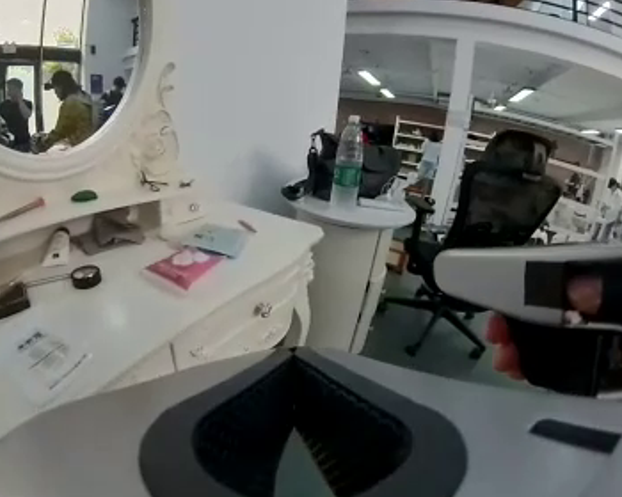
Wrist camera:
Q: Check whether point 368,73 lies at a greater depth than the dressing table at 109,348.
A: yes
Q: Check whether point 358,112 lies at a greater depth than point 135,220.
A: yes
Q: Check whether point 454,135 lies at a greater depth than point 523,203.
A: yes
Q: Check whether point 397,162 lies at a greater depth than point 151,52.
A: yes
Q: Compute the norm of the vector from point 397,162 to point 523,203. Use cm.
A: ~57.0 cm
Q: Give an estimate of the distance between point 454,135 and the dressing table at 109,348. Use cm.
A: ~349.7 cm
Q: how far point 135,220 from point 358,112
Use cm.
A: ~530.9 cm
